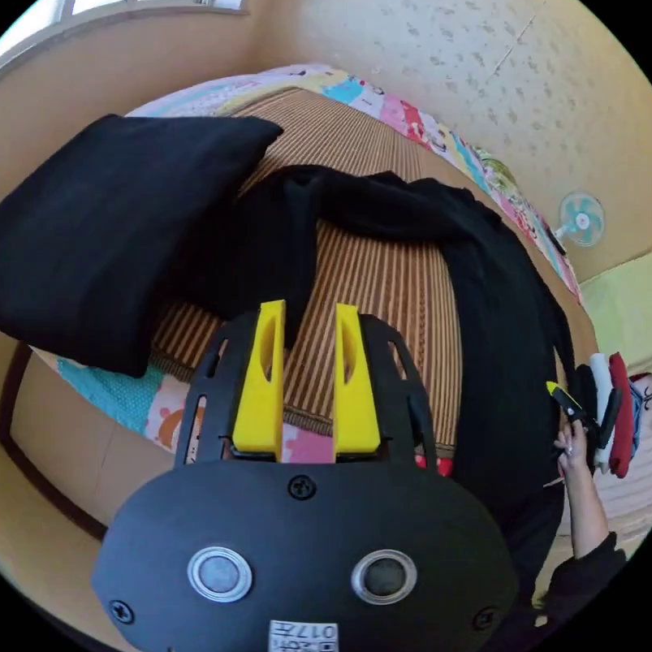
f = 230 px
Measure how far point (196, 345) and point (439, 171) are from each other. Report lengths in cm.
74.8 cm
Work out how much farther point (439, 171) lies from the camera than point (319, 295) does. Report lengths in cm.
30.3 cm
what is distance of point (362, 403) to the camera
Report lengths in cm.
7.7 cm
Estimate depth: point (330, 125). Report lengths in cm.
41.7 cm
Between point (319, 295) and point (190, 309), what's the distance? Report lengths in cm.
12.8 cm
